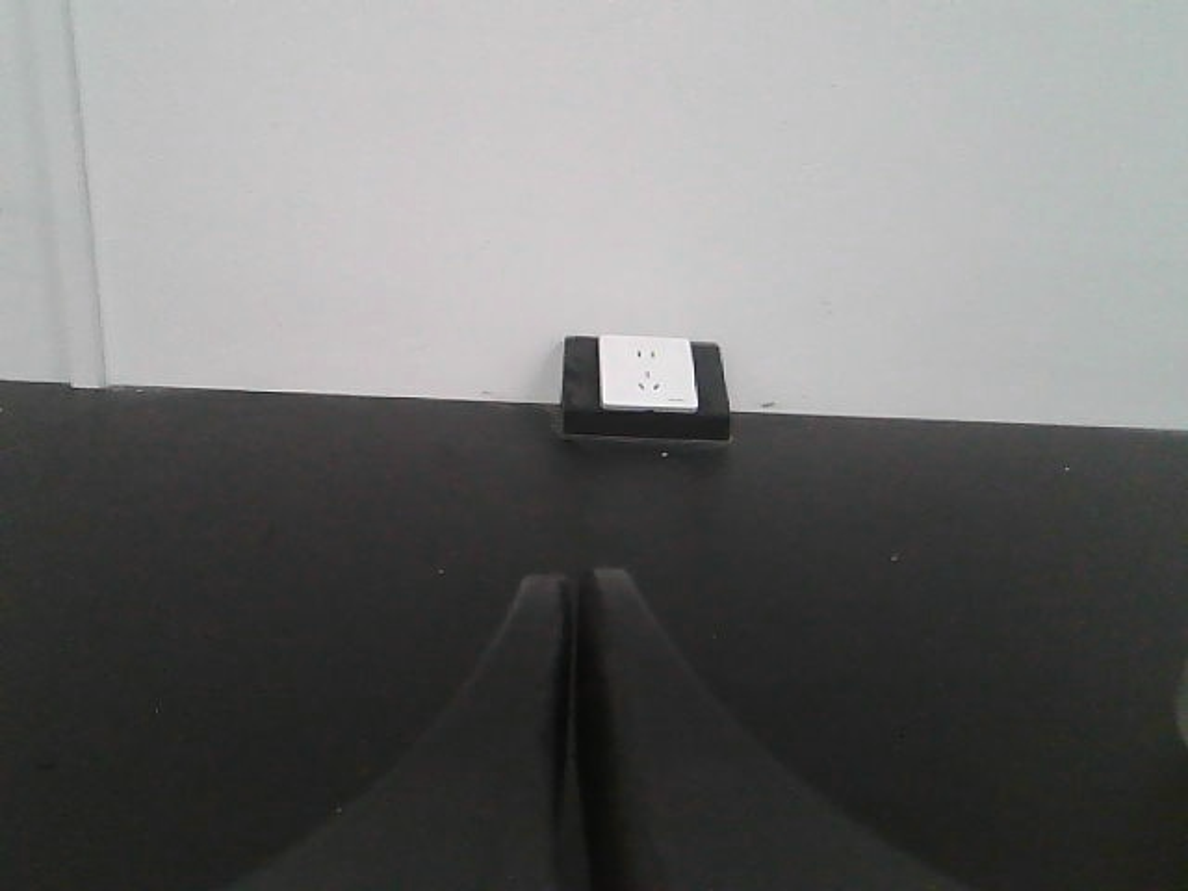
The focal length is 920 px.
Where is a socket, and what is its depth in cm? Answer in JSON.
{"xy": [648, 381], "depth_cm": 80.9}
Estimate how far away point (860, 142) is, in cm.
81.6
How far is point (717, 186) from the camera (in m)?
0.82
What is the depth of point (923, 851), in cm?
36.1
